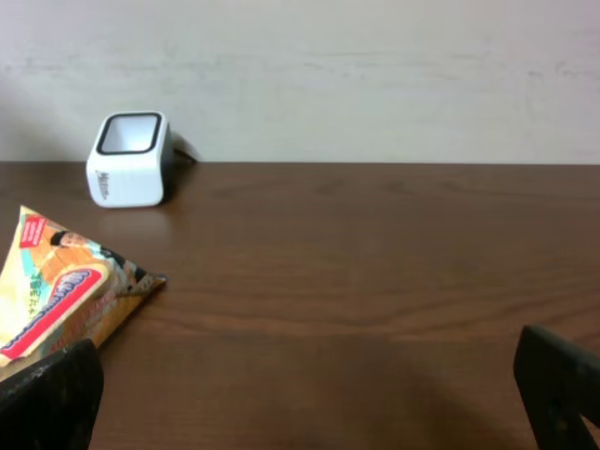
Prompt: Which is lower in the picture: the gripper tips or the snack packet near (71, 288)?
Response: The gripper tips.

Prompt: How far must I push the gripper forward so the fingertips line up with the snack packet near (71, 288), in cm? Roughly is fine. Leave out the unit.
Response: 17

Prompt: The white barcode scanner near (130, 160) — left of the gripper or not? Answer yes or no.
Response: Yes.

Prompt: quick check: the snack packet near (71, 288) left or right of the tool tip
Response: left

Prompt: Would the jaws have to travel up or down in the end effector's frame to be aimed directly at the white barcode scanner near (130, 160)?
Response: down

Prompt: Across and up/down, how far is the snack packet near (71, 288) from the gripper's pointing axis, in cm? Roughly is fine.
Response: left by 16 / down by 9

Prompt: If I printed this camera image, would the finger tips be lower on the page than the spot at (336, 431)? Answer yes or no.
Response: No.

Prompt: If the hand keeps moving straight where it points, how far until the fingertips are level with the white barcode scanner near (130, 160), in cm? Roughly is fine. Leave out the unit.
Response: 38

